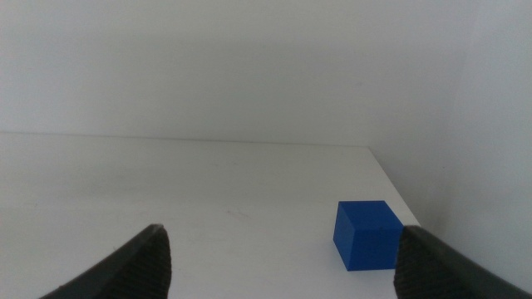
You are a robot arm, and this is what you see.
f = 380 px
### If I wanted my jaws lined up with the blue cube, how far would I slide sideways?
8.9 cm right

